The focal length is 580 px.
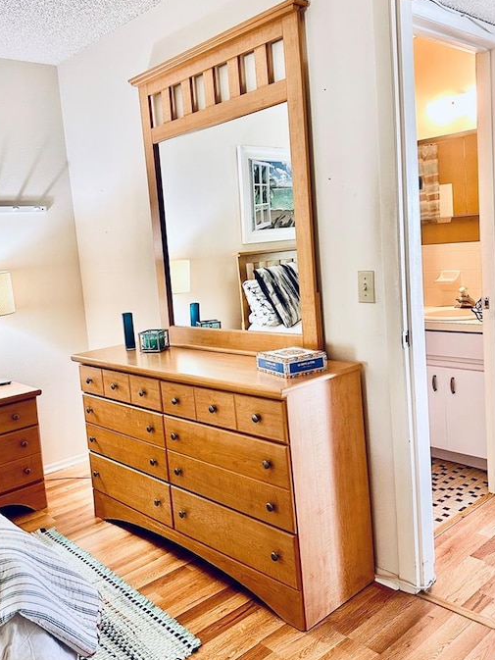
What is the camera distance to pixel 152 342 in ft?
9.80

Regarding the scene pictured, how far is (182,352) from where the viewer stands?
115 inches

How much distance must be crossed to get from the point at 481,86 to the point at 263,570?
2.44m

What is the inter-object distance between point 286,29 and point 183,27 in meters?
0.78

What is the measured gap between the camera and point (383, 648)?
199 centimetres

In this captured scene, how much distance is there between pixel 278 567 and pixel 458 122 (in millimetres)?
2851

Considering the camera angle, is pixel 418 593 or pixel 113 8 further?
pixel 113 8

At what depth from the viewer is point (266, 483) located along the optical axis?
2145mm

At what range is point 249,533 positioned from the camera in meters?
2.26

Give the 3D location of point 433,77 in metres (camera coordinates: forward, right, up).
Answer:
(3.66, 1.16, 1.58)

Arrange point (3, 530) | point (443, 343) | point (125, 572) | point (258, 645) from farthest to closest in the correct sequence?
point (443, 343) → point (125, 572) → point (258, 645) → point (3, 530)

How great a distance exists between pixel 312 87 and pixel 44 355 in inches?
96.7

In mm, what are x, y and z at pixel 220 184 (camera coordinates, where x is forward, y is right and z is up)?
(2747, -131, 688)

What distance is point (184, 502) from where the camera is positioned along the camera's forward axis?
2.54 m

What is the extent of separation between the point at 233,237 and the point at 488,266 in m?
1.29

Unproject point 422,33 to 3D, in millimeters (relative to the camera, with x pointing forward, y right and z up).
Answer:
(2500, 751, 1269)

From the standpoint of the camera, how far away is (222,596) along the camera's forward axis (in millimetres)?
2354

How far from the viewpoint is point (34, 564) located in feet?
5.08

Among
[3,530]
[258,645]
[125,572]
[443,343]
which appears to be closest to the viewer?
[3,530]

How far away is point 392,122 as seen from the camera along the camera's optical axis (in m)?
2.06

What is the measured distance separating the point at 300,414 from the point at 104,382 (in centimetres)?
123

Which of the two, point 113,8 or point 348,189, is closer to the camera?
point 348,189

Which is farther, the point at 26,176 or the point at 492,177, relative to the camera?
the point at 26,176
